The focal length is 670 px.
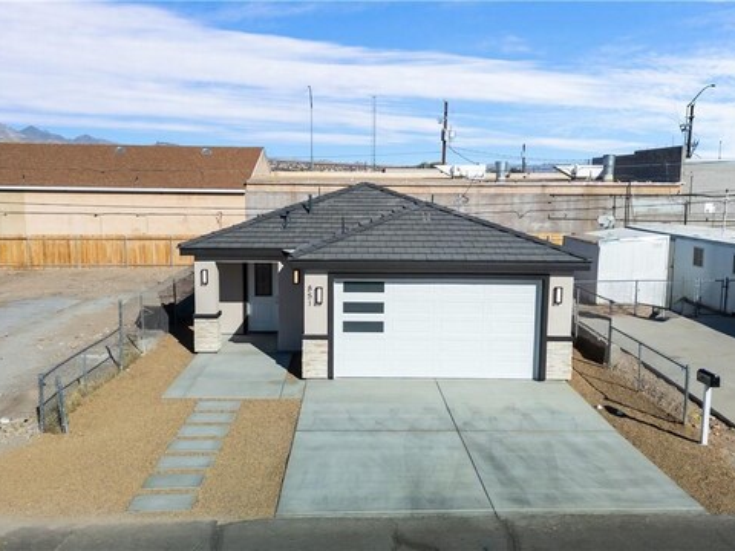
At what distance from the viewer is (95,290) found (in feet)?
96.6

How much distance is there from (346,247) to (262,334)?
4.85 m

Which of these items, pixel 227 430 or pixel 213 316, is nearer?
pixel 227 430

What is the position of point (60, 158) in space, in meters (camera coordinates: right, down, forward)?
(-19.91, -7.60, 43.30)

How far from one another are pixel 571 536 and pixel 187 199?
35732mm

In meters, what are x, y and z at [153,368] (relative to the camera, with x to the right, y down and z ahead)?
(-5.15, 2.23, 16.12)

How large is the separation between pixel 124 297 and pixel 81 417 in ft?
50.0

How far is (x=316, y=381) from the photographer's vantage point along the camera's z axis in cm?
1498

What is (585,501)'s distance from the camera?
30.6 ft

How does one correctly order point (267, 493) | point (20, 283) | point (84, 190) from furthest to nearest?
point (84, 190) > point (20, 283) > point (267, 493)

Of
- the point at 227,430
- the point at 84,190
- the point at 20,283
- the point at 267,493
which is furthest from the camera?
the point at 84,190

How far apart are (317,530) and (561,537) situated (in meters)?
3.05

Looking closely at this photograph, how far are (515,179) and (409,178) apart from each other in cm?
710

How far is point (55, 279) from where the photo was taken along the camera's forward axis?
32863mm

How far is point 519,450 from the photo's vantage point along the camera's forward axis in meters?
11.1

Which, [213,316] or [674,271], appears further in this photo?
[674,271]

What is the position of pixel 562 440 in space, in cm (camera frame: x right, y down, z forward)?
(337, 284, 1160)

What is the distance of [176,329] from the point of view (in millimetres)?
20242

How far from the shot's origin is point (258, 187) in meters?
40.2

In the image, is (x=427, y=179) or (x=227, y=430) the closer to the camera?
(x=227, y=430)

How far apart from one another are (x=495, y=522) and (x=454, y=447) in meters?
2.47

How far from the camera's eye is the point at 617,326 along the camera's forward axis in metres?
20.5

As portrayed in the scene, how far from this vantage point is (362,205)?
19452 millimetres
